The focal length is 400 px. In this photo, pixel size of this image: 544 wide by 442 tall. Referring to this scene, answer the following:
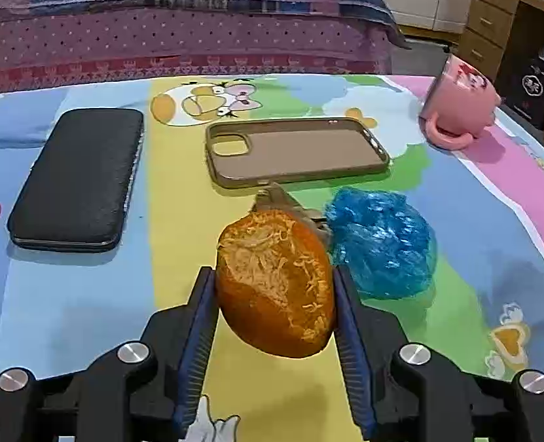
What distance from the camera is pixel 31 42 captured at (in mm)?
861

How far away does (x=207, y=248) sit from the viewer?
0.255 meters

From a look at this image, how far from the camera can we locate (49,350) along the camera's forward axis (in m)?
0.186

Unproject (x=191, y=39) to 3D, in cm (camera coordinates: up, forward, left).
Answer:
(46.8, 96.4, 21.1)

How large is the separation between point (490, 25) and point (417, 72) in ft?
1.732

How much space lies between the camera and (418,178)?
0.335 metres

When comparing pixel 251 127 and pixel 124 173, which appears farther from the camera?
pixel 251 127

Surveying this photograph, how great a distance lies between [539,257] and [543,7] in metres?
1.879

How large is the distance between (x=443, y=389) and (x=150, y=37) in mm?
1063

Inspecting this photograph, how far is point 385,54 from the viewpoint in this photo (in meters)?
1.071

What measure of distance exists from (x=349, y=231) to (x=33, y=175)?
0.738ft

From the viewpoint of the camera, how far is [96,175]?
0.892 ft

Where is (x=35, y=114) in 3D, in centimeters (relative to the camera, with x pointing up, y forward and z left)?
(10.1, 34.3, 23.6)

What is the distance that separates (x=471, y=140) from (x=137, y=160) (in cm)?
32.3

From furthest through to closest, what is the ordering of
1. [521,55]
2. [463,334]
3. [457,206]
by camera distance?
[521,55] → [457,206] → [463,334]

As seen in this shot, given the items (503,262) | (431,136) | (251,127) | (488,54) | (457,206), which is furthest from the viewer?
(488,54)

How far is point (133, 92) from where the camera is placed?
37.7 cm

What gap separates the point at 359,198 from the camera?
0.238 m

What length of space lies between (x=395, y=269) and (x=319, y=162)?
0.142 meters

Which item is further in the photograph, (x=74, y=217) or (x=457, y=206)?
(x=457, y=206)

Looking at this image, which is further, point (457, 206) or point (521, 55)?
point (521, 55)

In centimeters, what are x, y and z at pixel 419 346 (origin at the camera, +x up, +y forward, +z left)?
(-2.8, 8.3, -3.2)

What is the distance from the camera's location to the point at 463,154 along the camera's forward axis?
1.228ft
